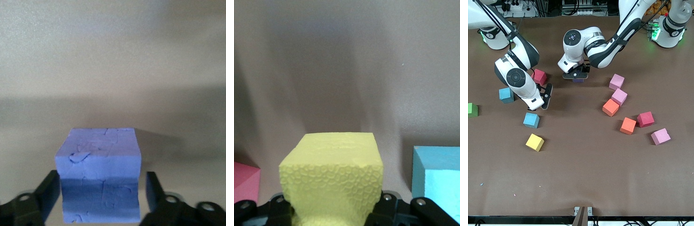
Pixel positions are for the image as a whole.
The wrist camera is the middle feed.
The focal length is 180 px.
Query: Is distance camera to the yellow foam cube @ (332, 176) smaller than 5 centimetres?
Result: Nope.
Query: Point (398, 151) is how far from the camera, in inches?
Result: Approx. 7.9 inches.
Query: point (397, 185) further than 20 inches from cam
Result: Nope.
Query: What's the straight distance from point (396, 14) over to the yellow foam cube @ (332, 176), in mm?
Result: Approx. 164 millimetres.
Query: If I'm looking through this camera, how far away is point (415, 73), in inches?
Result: Approx. 7.3 inches.
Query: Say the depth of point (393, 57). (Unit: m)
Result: Approx. 0.187 metres.
